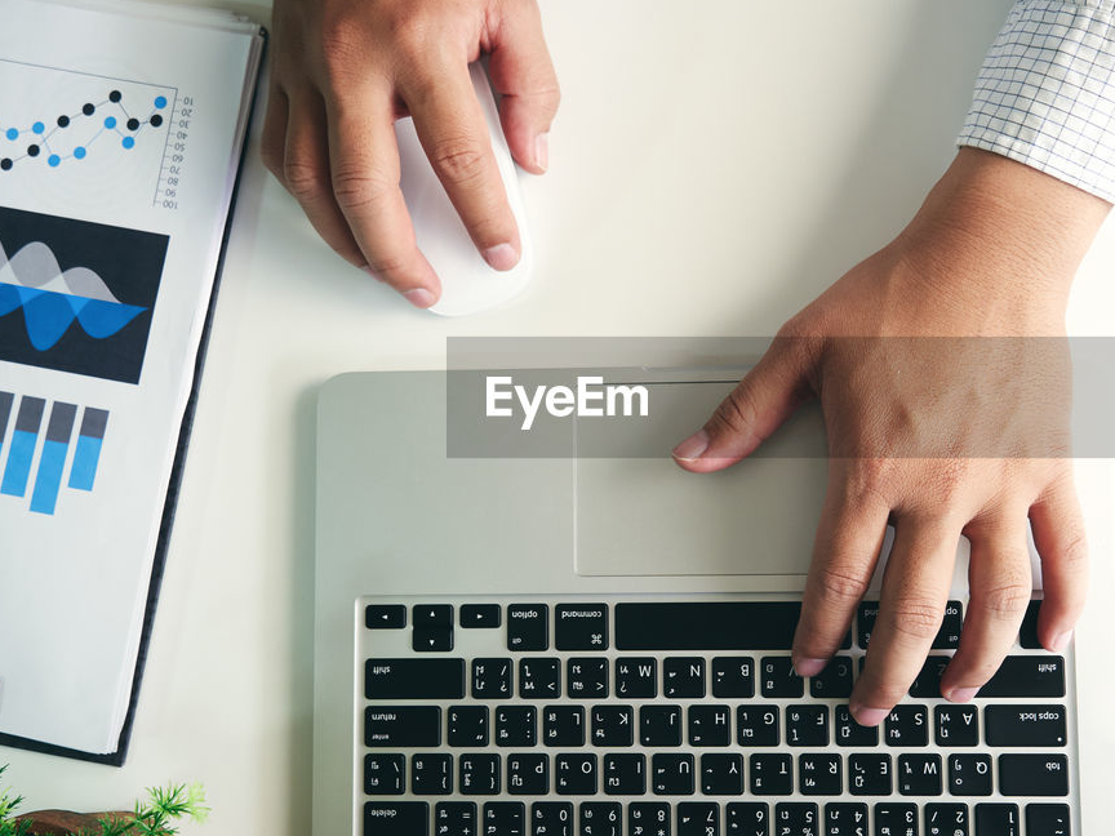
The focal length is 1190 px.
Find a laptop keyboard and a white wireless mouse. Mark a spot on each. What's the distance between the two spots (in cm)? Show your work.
Laptop keyboard: at (698, 748), depth ≈ 45.4 cm
White wireless mouse: at (448, 227), depth ≈ 47.6 cm
Offset across the image ≈ 22.7 cm
Depth offset = 47.6 − 45.4 = 2.2 cm
Distance = √(offset across the image² + depth offset²) = √(22.7² + 2.2²) = 22.8 cm
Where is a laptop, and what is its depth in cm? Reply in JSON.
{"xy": [662, 698], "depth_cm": 45.5}
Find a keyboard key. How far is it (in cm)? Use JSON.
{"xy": [706, 627], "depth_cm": 45.5}
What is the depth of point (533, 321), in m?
0.491
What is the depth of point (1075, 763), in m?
0.447
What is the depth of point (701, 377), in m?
0.472
